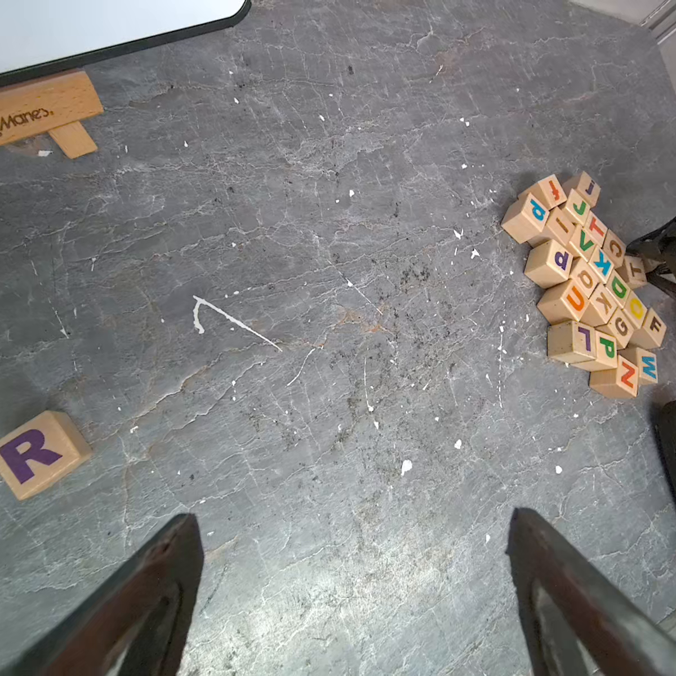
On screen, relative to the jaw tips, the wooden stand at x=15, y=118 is higher.
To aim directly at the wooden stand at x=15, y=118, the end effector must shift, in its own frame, up.
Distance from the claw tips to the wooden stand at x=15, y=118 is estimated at 0.250 meters.
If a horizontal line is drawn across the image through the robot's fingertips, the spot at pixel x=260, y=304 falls above it.
